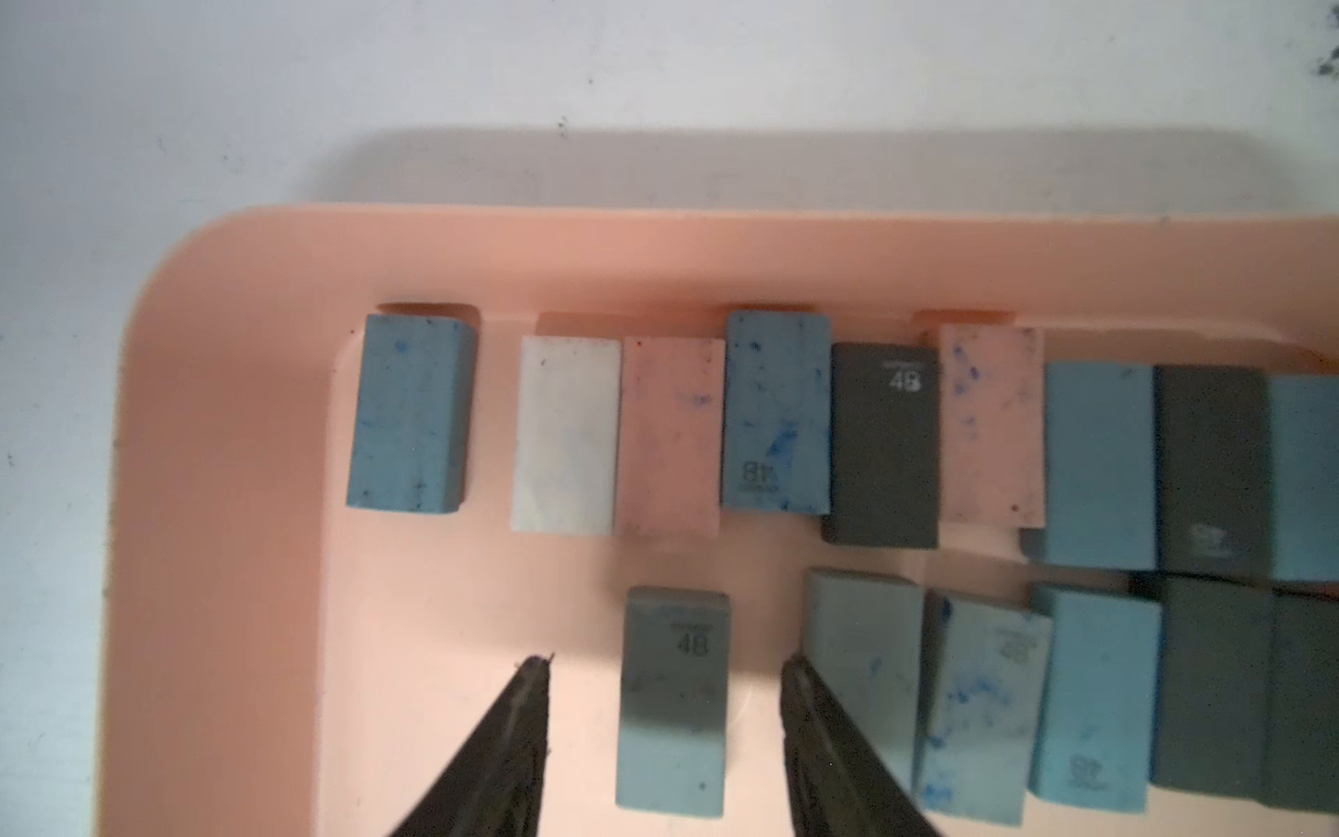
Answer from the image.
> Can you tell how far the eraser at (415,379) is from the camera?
Roughly 11.3 centimeters from the viewpoint.
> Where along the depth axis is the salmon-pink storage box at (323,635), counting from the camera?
Close to 12.1 centimeters.
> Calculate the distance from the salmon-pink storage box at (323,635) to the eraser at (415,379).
6.8 centimeters
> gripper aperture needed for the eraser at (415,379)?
Just about 2.6 centimeters.
